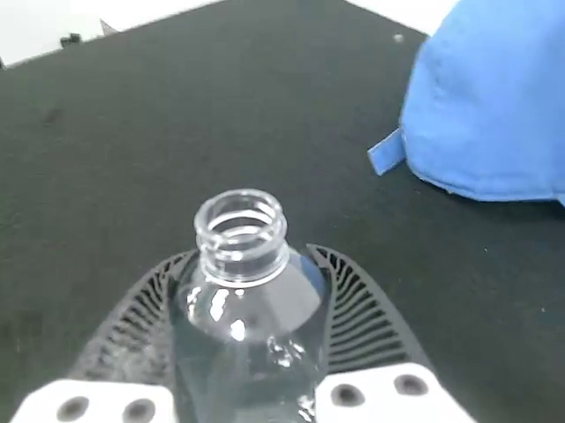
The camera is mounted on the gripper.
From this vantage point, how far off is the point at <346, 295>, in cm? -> 10.7 cm
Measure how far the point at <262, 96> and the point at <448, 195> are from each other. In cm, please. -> 15.3 cm
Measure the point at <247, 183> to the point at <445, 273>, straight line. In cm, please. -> 12.0 cm
